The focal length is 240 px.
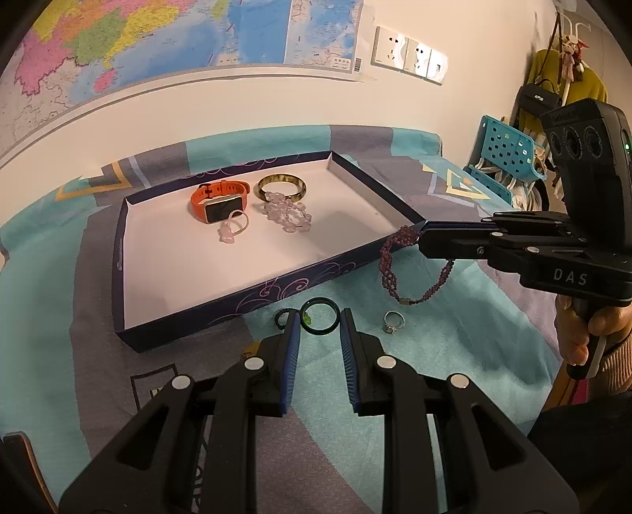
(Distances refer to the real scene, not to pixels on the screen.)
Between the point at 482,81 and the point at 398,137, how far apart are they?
0.469m

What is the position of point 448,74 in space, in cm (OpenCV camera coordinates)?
(34.5, -47.6, 43.9)

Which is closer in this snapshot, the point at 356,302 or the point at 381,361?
the point at 381,361

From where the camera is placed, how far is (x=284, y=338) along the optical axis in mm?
96

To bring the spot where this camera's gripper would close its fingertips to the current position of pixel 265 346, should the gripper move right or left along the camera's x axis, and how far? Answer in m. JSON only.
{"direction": "left", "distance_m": 0.021}

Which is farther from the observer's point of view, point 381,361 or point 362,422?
point 362,422

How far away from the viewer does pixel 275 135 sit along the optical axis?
36.1 cm

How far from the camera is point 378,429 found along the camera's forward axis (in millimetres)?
126

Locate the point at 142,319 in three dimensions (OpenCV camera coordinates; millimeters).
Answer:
(-140, 51, 151)

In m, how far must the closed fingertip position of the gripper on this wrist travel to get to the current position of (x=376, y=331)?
0.072

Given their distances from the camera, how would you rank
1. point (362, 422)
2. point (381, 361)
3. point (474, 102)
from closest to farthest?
point (381, 361) < point (362, 422) < point (474, 102)

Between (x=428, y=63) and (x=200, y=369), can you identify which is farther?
(x=428, y=63)

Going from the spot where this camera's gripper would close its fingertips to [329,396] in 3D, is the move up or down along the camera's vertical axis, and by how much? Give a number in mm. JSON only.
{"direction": "down", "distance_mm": 58}

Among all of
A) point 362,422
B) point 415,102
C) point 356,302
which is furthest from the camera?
point 415,102

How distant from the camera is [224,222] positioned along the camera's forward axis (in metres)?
0.243

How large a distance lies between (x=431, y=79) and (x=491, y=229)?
0.548 meters

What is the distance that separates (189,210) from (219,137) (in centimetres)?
14.7

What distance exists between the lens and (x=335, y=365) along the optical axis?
0.516 feet

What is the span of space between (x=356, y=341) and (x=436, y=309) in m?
0.143

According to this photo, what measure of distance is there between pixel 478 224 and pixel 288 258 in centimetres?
15.9

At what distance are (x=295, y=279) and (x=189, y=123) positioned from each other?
0.297 meters

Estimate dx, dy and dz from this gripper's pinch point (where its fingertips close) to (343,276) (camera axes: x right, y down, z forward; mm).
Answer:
(22, -15, 83)

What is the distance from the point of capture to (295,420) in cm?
12.6

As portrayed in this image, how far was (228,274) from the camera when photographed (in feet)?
0.648

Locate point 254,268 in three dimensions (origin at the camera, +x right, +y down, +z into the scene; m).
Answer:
(-0.055, 0.012, 0.206)

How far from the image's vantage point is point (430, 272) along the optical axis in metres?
0.231

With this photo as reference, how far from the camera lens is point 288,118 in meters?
0.368
